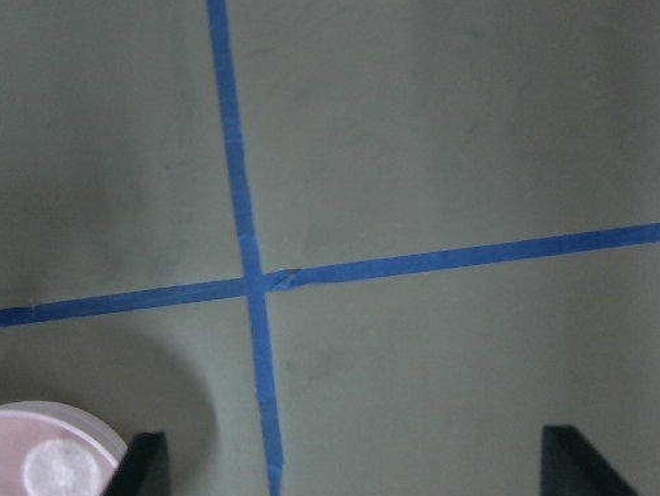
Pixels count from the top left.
[request] Tell me the distance from the viewpoint to point 467,203. Use m.
[reply] 0.32
[request] Tell me the distance from the viewpoint to point 490,352. Use m.
[reply] 0.33
[request] Give the depth of point 602,98 relative to the camera. Use m.
[reply] 0.32
[request] how far point 349,112 from point 509,366
Use m.
[reply] 0.16
[request] What's the camera's distance to point 397,91 in m?
[reply] 0.31
